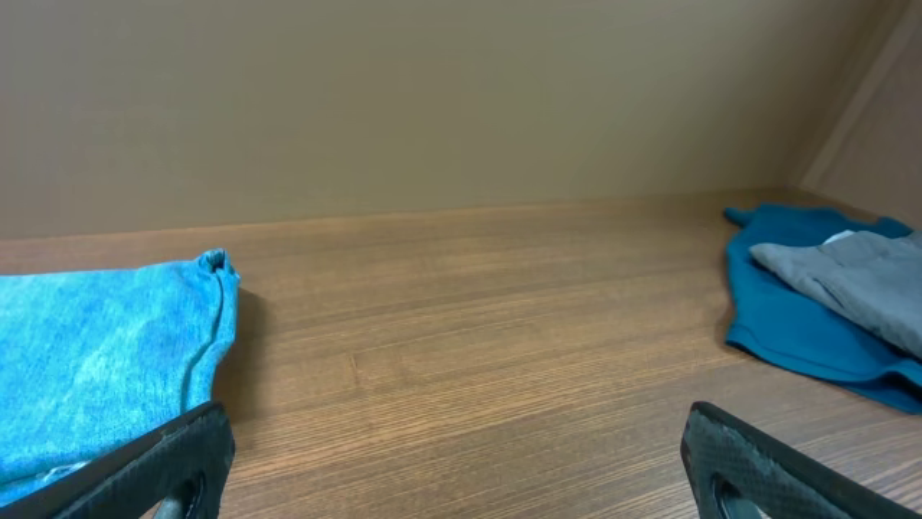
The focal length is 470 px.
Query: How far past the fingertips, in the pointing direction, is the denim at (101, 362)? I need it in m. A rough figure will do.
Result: 0.16 m from the fingertips.
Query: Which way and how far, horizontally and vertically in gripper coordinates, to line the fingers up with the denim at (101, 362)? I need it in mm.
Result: It's 228 mm left and 114 mm down.
